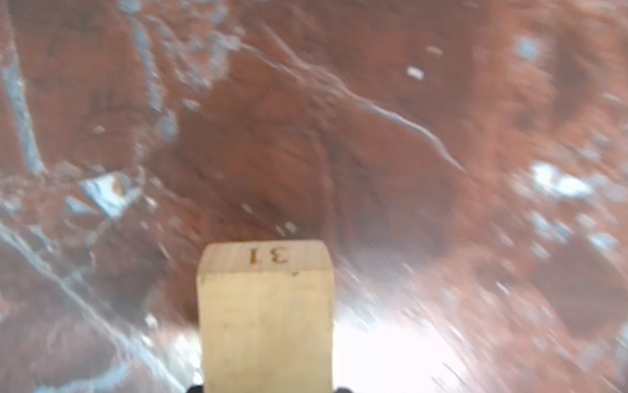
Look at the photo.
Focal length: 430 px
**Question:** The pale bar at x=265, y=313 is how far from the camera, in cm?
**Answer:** It's 8.0 cm away.

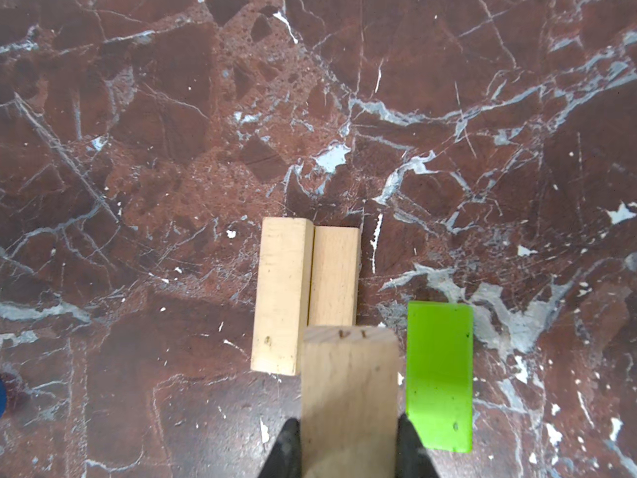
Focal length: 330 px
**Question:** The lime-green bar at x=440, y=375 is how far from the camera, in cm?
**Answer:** It's 14.9 cm away.

